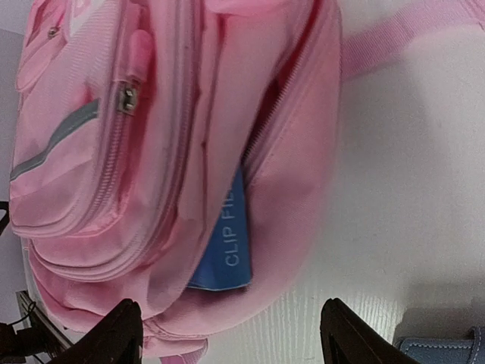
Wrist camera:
Do you know how far the fingertips are from the blue clip file? Give it in millimetres.
Approx. 43 millimeters.
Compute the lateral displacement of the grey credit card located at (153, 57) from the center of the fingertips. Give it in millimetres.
No grey credit card in this image.
